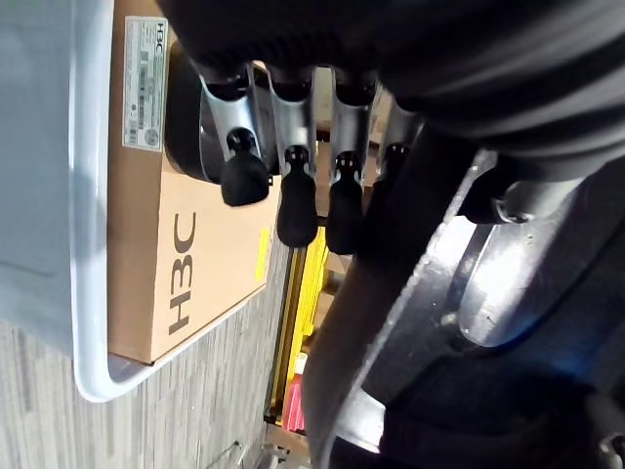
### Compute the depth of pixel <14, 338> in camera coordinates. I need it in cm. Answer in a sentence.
Pixel <14, 338> is at a depth of 69.4cm.

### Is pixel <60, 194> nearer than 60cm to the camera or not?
Yes

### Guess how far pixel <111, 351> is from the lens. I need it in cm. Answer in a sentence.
Along the camera's viewing axis, pixel <111, 351> is 34.5cm out.

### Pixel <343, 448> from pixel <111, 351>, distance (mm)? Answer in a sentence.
Measured point to point, pixel <343, 448> and pixel <111, 351> are 304mm apart.

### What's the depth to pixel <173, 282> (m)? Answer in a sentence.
Pixel <173, 282> has a depth from the camera of 0.339m.

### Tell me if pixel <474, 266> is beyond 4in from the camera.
Yes

